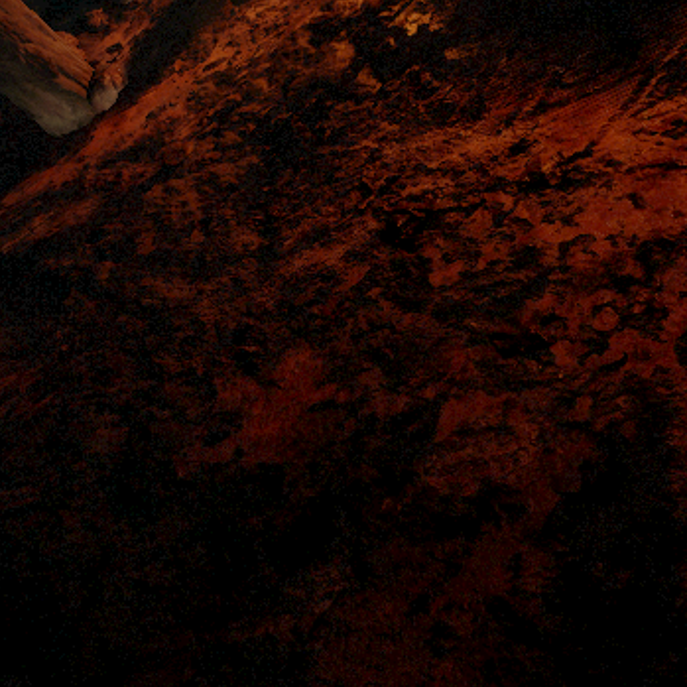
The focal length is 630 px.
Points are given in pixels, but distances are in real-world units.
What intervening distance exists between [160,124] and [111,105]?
0.43 meters

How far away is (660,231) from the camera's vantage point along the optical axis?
1.23 meters

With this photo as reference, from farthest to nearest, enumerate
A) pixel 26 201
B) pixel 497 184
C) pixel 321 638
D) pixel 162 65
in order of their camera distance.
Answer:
pixel 162 65 > pixel 26 201 > pixel 497 184 > pixel 321 638

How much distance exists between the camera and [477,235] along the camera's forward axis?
1455 mm

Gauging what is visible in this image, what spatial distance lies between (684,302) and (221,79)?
1982 millimetres

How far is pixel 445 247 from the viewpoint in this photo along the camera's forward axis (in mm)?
1481

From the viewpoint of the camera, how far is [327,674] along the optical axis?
3.44 feet

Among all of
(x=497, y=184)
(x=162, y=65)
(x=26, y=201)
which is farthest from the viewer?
(x=162, y=65)

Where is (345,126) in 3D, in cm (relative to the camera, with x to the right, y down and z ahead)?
(1, -68, 194)

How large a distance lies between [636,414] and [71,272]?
1.71 m

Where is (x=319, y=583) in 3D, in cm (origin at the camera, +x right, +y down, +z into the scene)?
(-3, 42, 115)

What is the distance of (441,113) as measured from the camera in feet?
5.73

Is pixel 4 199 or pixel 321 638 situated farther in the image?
pixel 4 199

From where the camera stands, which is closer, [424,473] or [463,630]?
[463,630]

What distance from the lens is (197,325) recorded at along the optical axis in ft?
5.58

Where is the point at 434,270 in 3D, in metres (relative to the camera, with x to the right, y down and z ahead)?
(0.22, -0.17, 1.47)

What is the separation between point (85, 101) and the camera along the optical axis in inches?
109

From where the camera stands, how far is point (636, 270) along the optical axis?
121cm

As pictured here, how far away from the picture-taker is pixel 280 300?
1.65 metres

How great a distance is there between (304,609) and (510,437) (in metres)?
0.46

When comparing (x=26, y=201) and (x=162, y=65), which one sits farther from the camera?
(x=162, y=65)

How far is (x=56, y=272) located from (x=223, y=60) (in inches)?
43.4

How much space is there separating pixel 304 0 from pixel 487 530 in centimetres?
222
